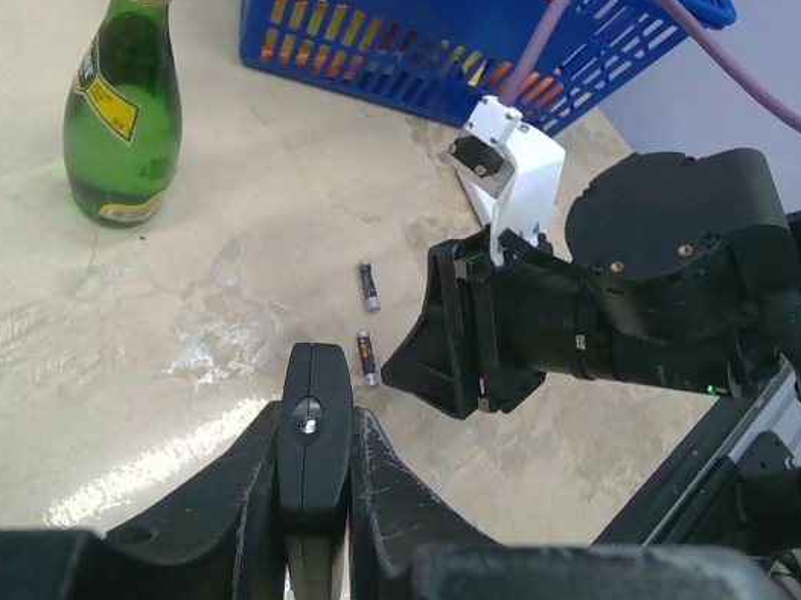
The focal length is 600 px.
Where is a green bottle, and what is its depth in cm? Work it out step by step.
Position in the image: (122, 118)
Opposite edges: (72, 86), (178, 86)
Size in pixels = 178 - 72 = 106 px
Physical size ≈ 5.5 cm
Depth = focal length * physical size / size in pixels = 600 * 5.5 / 106 = 31.1 cm
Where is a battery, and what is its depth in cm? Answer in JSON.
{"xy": [366, 351], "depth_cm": 44.0}
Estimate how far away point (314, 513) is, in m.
0.10
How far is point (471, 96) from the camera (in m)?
0.56
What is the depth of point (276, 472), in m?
0.10
